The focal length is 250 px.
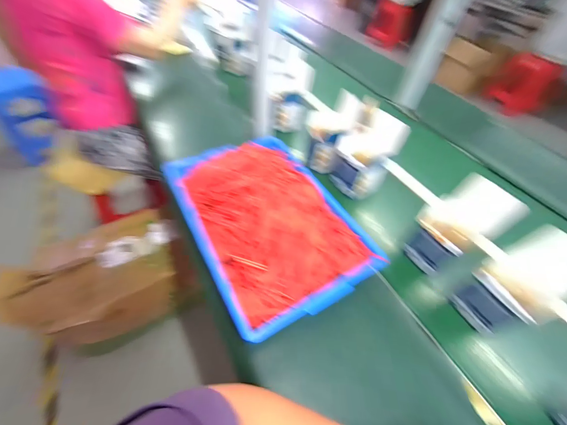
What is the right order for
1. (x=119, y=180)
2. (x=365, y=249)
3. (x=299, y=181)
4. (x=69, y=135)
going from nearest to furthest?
(x=365, y=249) < (x=299, y=181) < (x=69, y=135) < (x=119, y=180)

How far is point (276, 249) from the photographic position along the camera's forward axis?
18.18 inches

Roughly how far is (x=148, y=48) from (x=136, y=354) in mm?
1278

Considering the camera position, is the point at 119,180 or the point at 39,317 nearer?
the point at 39,317

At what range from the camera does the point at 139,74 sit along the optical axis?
1062mm

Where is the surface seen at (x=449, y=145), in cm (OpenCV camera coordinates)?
(54.1, -21.7, 80.3)

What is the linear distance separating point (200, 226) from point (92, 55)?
0.929 metres

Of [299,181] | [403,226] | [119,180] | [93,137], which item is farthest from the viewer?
[119,180]

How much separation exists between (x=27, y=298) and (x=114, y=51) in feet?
2.946

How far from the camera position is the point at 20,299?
0.653 m

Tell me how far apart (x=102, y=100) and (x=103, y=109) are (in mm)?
34

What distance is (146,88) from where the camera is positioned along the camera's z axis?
110.3cm

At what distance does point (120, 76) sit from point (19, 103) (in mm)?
1193

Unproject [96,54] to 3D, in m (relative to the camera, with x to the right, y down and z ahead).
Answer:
(-0.690, -0.584, 0.914)

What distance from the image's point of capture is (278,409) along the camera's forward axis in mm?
286

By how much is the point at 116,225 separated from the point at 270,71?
0.846 meters

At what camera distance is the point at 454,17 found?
72.7 centimetres

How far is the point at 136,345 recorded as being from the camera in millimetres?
1042

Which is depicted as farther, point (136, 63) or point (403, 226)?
point (136, 63)

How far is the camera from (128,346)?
1031 millimetres

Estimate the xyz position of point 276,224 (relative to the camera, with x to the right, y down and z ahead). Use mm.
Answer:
(-12, 23, 484)

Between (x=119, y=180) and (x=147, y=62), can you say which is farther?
(x=119, y=180)

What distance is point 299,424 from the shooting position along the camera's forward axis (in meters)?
0.286
